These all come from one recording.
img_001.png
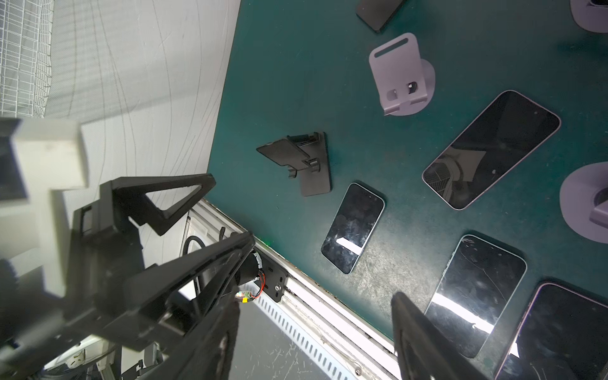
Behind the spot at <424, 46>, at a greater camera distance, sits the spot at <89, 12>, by 2.8 in.
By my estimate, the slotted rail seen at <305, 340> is 17.0 in from the camera.
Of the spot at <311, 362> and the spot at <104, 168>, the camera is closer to the spot at <311, 362>.
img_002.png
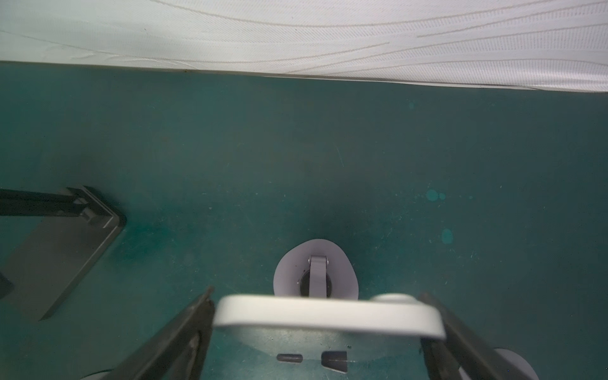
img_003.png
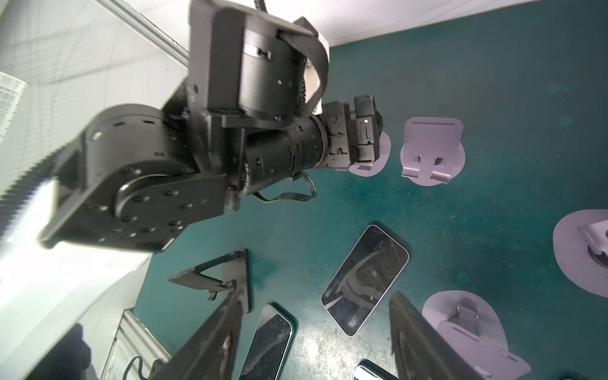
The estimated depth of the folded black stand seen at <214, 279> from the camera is 14.6 in.
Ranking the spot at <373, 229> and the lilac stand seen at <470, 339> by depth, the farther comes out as the spot at <373, 229>.
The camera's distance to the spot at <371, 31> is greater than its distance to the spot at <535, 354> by 8.1 in.
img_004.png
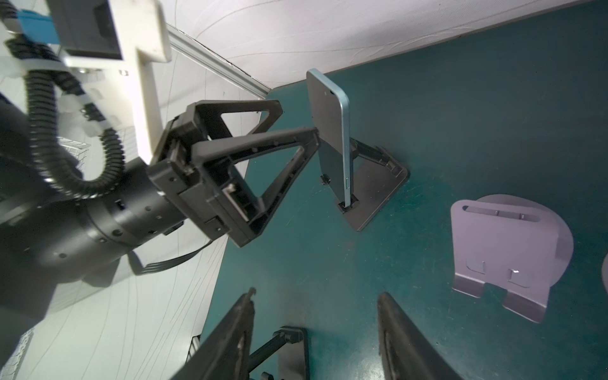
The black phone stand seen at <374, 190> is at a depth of 12.5 in.
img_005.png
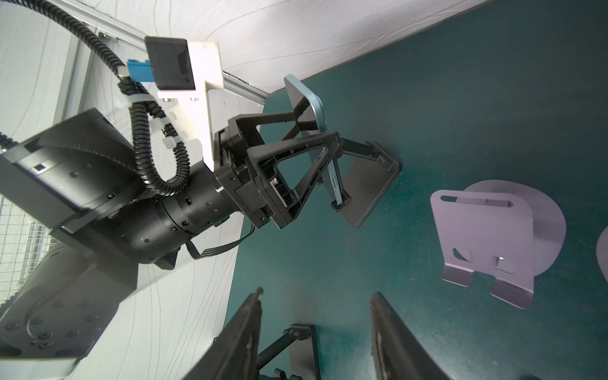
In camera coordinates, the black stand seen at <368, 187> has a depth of 12.6 in.
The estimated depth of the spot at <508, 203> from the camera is 5.3 in.
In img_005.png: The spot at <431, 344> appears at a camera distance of 9.2 in.
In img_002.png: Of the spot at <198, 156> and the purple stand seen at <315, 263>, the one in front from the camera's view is the purple stand seen at <315, 263>.
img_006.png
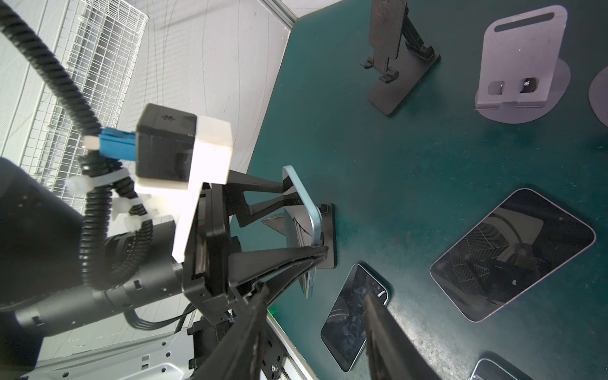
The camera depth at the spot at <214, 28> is 22.4 in.
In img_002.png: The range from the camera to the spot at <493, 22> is 8.2 in.
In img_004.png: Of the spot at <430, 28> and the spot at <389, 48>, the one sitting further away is the spot at <389, 48>.
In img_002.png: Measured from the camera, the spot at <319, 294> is 7.3 in away.
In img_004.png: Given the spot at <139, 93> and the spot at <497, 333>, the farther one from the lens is the spot at <497, 333>.
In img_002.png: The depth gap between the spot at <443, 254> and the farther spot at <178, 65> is 2.0 in.
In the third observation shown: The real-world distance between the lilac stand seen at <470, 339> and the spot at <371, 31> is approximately 18.8 in.
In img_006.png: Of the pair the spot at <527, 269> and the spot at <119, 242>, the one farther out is the spot at <527, 269>.
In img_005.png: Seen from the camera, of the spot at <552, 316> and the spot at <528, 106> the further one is the spot at <528, 106>.
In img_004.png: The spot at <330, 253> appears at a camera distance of 14.1 in.
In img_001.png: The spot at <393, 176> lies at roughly 13.9 in from the camera.
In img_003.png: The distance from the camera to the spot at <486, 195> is 10.9 in.
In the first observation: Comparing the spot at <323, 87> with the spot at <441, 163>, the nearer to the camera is the spot at <441, 163>.
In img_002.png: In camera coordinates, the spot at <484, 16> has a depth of 8.0 in.
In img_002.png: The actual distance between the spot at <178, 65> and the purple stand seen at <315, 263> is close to 11.4 in.
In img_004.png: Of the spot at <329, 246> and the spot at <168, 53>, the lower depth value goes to the spot at <168, 53>.
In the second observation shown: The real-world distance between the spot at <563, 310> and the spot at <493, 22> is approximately 11.0 in.
